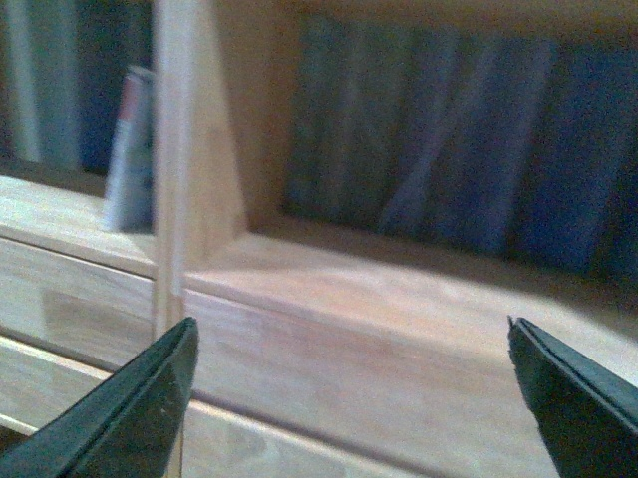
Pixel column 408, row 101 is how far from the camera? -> 63.6 cm.
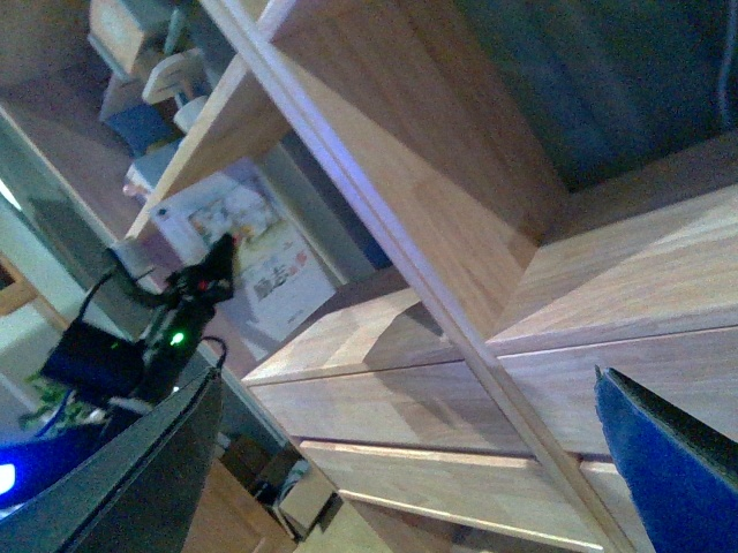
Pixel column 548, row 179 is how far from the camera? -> 59.6 cm.
